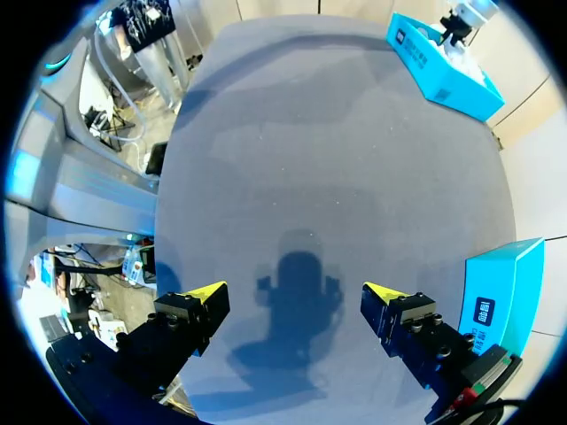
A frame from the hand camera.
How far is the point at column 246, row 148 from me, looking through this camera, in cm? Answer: approx. 31.9 centimetres
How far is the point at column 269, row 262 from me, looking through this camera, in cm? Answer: approx. 28.6 centimetres
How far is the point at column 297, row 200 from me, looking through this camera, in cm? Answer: approx. 29.9 centimetres
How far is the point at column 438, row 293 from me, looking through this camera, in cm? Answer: approx. 26.0 centimetres
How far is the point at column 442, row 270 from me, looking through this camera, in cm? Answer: approx. 26.7 centimetres
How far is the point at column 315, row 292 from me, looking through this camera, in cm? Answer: approx. 27.6 centimetres
